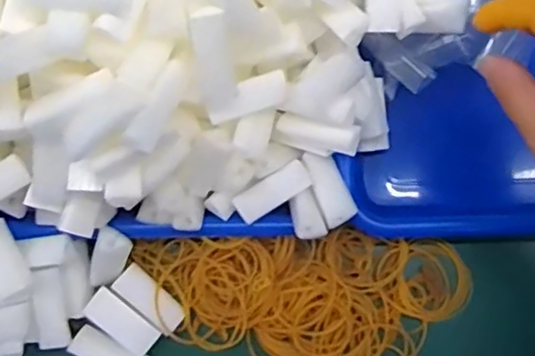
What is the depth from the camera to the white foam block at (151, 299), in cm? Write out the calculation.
Edges: (120, 274), (179, 325)
Real size across the view: about 4.7 cm
Size in pixels = sqrt((179 - 120)^2 + (325 - 274)^2) = 78 px
Focal length: about 600 px
Distance = focal length * real size / size in pixels = 600 * 4.7 / 78 = 36.2 cm
